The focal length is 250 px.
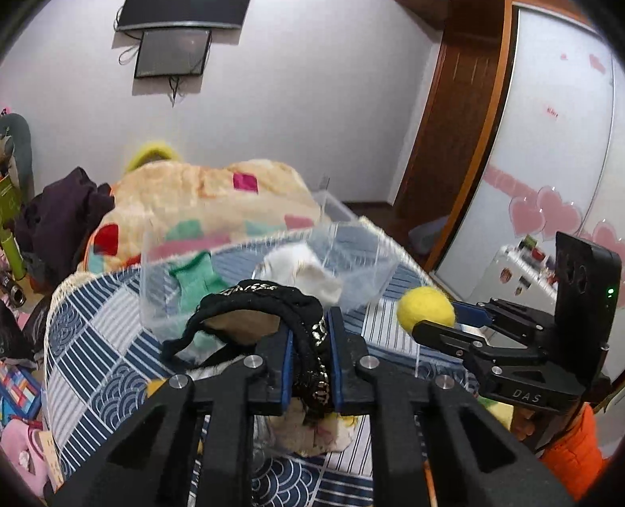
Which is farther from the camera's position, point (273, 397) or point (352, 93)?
point (352, 93)

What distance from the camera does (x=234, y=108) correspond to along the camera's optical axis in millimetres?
1207

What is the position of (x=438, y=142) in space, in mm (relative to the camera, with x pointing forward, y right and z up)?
(1787, 1104, 972)

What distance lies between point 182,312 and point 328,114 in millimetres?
1695

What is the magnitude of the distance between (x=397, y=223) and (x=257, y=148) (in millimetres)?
1417

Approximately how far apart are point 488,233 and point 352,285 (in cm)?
123.0

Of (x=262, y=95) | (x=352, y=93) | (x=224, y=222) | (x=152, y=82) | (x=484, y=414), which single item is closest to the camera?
(x=484, y=414)

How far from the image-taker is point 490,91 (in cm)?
121.7

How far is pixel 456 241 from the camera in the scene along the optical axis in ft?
4.119

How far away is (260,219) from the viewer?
1.075 feet

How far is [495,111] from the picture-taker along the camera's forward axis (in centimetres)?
82.6

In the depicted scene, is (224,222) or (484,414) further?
(224,222)

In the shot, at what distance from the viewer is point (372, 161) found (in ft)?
6.591

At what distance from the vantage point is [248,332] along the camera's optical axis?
0.132 m

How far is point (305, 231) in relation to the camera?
1.242ft

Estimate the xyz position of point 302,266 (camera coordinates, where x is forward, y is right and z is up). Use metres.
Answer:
(0.243, -0.010, -0.012)

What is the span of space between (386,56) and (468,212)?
136.1cm
